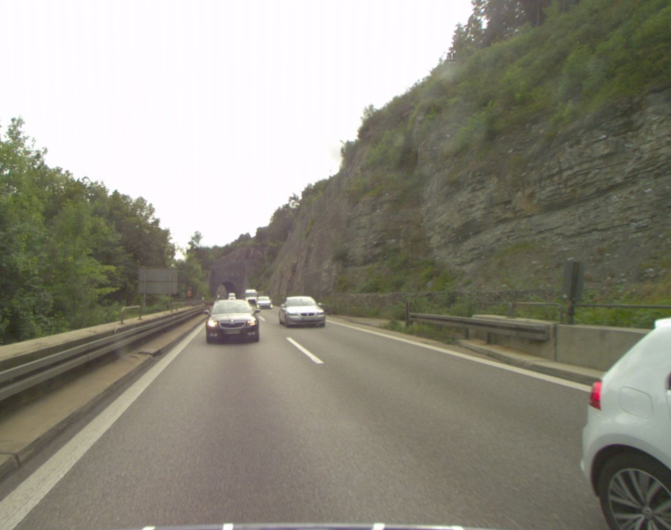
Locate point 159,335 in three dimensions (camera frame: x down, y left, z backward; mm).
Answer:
(2412, 6088, -14340)

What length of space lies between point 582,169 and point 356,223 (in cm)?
2153

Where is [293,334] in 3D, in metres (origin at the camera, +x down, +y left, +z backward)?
(2.86, 1.84, -18.21)

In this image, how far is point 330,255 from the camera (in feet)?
159

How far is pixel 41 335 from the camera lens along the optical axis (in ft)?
41.4

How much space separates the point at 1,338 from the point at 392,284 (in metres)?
31.3

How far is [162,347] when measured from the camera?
12439mm

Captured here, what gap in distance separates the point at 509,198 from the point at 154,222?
92.4 feet

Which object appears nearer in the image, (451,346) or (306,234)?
(451,346)

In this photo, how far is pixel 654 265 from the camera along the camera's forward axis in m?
23.2

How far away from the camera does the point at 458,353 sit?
42.6ft

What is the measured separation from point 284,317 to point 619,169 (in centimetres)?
1909

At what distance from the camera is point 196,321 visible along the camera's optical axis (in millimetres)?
25170

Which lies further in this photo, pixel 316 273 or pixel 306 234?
pixel 306 234

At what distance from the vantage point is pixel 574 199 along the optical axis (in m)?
29.9

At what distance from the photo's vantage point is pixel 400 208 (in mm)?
45077

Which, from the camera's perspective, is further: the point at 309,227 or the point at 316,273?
the point at 309,227

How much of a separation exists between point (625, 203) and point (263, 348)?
70.8 feet

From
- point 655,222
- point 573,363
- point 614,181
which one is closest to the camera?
point 573,363

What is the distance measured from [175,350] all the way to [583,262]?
878 inches

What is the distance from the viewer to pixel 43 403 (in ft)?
17.4

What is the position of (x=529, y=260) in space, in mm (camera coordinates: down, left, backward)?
(-125, -10776, -29802)

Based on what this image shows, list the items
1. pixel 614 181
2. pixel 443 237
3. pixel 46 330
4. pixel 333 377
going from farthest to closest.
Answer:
pixel 443 237
pixel 614 181
pixel 46 330
pixel 333 377
